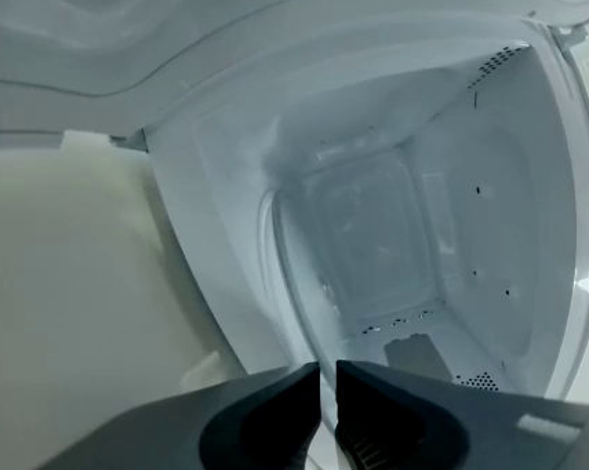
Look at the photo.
Question: What is the true 3D distance from pixel (x=215, y=127) to pixel (x=195, y=265), in cm?
Answer: 7.4

Question: What is the true 3D distance from pixel (x=323, y=159) to pixel (x=382, y=277), in cm?
Answer: 20.8

Question: What is the true 3D distance from pixel (x=396, y=262) to pixel (x=199, y=110), in cm?
Answer: 31.9

Question: Which is nearer to the camera, would you say: pixel (x=215, y=127) or pixel (x=323, y=159)?
Answer: pixel (x=215, y=127)

Question: How far does pixel (x=268, y=385) lie from the point of view of this shot, in cm?
Answer: 7.5

Question: What's the distance from my viewpoint to pixel (x=199, y=110), in cm?
Answer: 9.7

Question: Which object has the greater depth, pixel (x=195, y=265) or pixel (x=382, y=277)?
Answer: pixel (x=382, y=277)

Question: Depth to pixel (x=396, y=262), please. I need it in cm.
Answer: 30.9

